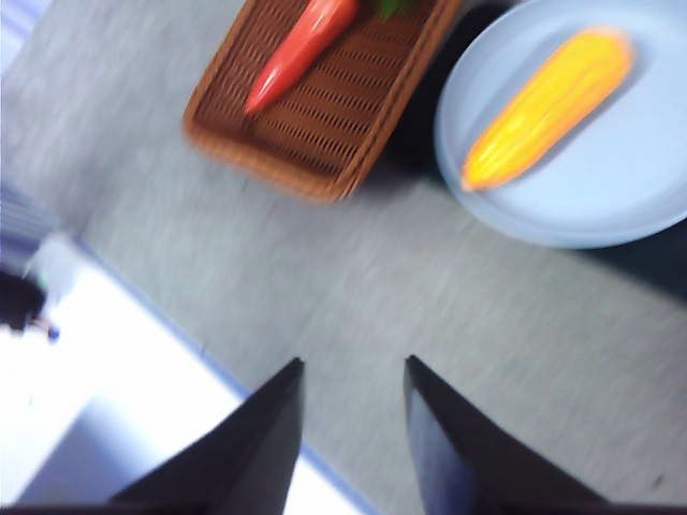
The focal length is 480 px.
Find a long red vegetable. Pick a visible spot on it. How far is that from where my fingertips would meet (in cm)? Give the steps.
Where the fingertips would meet: at (355, 372), depth ≈ 12.3 cm
Long red vegetable: at (295, 48), depth ≈ 42.1 cm
Forward = object depth - fingertip depth = 42.1 - 12.3 = 29.8 cm
Right of the fingertips ≈ -5.0 cm
Down from the fingertips ≈ -21.0 cm
Straight-line distance = √(forward² + right² + down²) = √(29.8² + (-5.0)² + (-21.0)²) = 36.8 cm
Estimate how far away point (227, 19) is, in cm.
53.4
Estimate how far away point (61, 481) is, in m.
0.445
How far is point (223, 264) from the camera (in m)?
0.446
